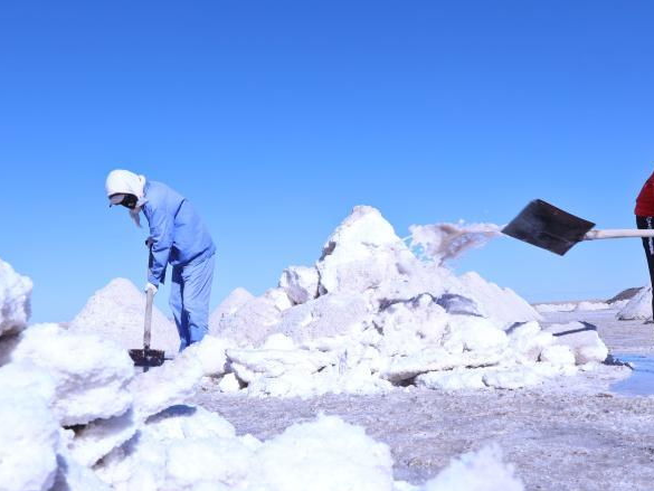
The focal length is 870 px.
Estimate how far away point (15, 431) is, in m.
1.54
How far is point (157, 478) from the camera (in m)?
1.85
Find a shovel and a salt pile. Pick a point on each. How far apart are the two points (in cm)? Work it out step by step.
Shovel: pixel (580, 229), depth ≈ 422.1 cm
Salt pile: pixel (388, 323), depth ≈ 462.9 cm
Gap in the image plane ≈ 102.8 cm
Depth gap = 462.9 - 422.1 = 40.8 cm
Distance = √(gap in the image plane² + depth gap²) = √(102.8² + 40.8²) = 110.6 cm
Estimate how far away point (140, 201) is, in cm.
457.6
